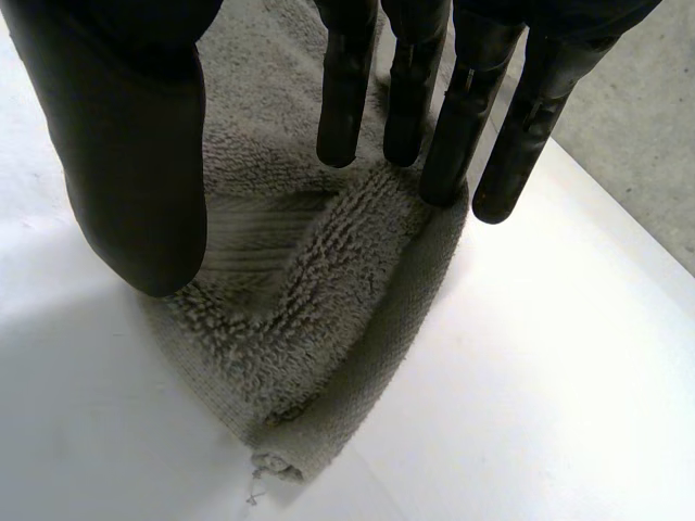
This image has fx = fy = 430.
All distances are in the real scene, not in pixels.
The estimated distance from pixel [494, 283] to pixel [572, 256] is 12.2 centimeters.
The estimated distance from pixel [529, 245] to pixel [613, 261] is 13.3 centimeters.
The estimated distance from pixel [683, 130] to pixel [652, 122] is 3.2 centimeters.
